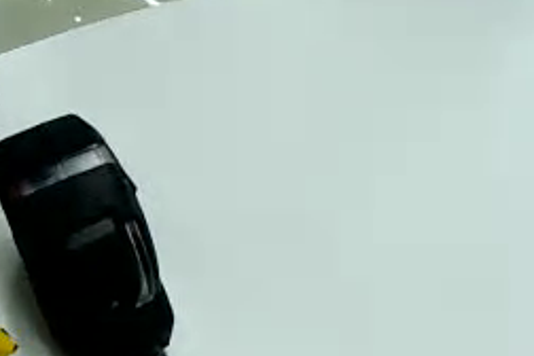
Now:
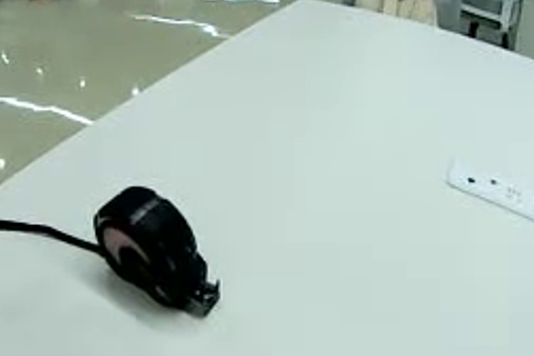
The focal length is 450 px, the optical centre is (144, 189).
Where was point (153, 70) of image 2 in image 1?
hidden
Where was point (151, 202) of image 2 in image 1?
[78, 159]
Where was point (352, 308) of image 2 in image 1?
out of view
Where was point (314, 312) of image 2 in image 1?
out of view
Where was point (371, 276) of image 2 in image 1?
out of view
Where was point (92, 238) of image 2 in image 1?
hidden
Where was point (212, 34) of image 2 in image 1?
out of view
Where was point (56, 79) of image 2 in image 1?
out of view
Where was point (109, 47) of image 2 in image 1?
out of view
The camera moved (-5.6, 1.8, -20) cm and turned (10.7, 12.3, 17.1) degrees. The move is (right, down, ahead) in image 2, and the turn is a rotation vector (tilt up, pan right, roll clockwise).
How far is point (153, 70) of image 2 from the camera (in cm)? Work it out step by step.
Same point in image 1: hidden, so can't triangulate
Estimated depth ≈ 266.0 cm
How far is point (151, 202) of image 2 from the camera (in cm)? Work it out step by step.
Same point in image 1: (78, 159)
Lens distortion: small
With the camera's turn undone = (78, 159) rotated by (-10.7, -12.3, -17.1) degrees = (-19, 280)
Parallax in x = -19 - 151 = -170 px
Pixels from centre = -19 - 144 = -163 px
Depth = (focal length * move right - pixels from centre * move ahead) / parallax = (450 * (-5.6) - (-163) * (-20)) / (-170) = (-2520 - 3260) / (-170) = -5780 / (-170) = 34.0 cm
